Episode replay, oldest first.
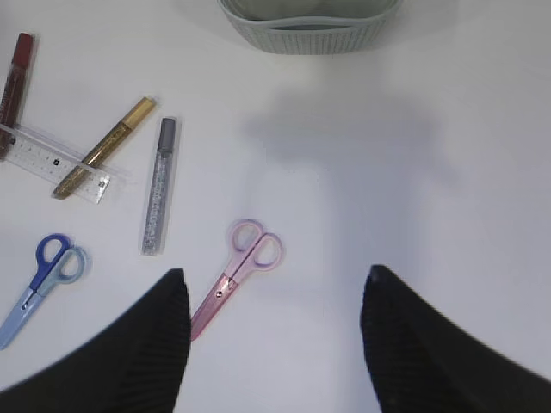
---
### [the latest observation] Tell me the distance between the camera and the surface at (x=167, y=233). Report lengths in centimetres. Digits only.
40.2

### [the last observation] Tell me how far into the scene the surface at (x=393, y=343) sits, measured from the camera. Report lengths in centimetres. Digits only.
9.3

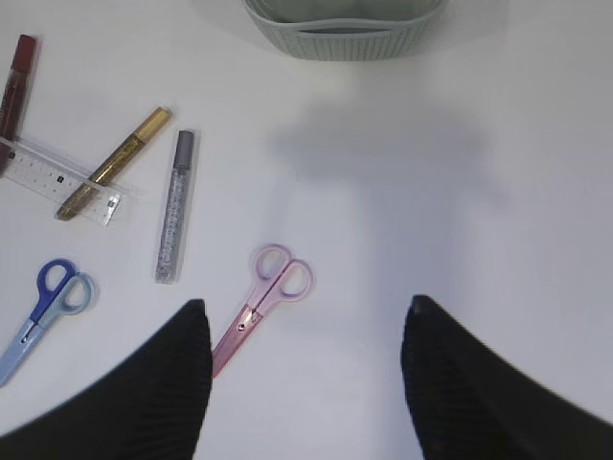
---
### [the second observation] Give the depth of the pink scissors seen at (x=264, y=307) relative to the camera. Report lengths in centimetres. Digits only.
38.5

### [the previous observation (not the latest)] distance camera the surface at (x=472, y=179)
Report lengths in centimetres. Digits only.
37.7

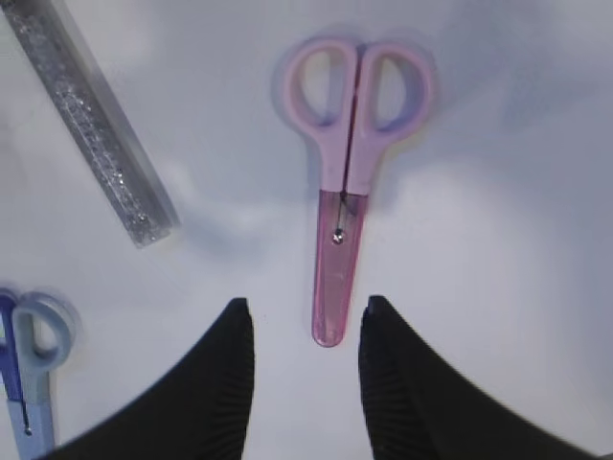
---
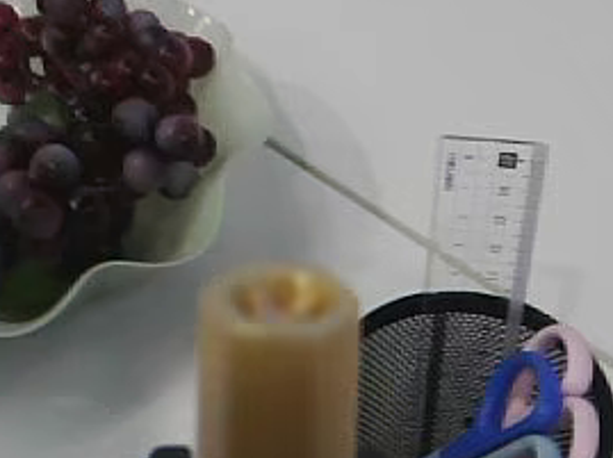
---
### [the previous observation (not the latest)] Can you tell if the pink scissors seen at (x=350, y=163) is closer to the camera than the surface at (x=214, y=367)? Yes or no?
No.

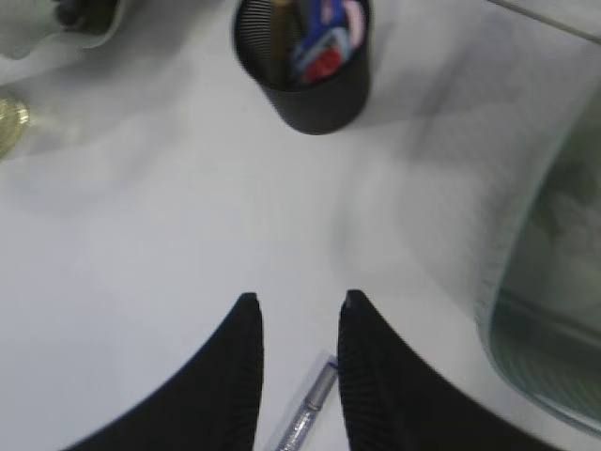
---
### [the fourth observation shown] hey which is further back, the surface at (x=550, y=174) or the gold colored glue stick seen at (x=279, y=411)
surface at (x=550, y=174)

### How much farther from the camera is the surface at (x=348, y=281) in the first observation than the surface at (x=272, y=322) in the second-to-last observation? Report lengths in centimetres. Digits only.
29.1

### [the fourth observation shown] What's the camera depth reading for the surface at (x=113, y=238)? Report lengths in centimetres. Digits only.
46.0

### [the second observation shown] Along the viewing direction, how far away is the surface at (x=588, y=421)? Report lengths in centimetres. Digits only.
6.8

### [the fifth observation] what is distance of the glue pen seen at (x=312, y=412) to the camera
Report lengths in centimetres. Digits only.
33.3

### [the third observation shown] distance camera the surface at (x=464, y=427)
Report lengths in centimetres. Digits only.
6.6

